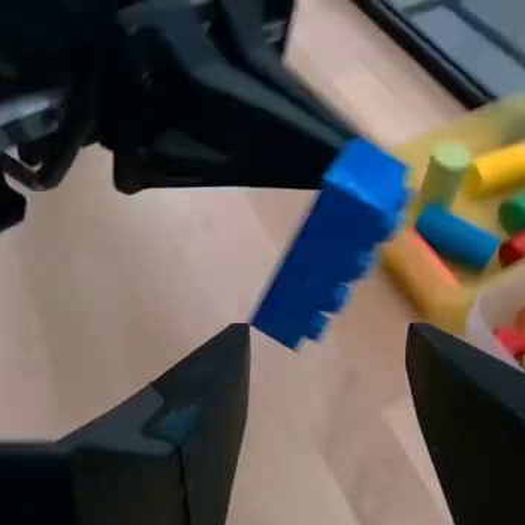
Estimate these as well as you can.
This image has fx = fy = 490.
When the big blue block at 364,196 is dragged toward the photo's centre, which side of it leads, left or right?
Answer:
left
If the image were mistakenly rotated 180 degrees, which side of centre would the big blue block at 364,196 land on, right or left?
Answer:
left
